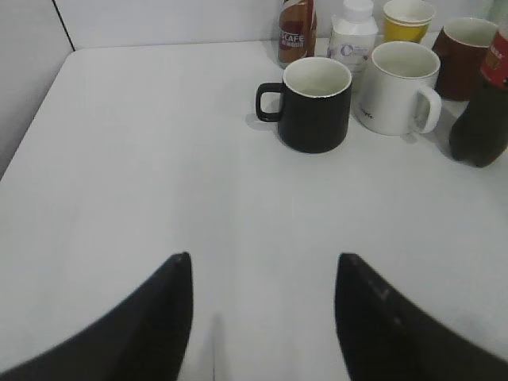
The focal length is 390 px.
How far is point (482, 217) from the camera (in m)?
0.414
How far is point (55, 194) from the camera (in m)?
0.451
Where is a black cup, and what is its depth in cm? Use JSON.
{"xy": [316, 103], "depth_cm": 43.9}
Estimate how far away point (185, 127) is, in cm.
52.7
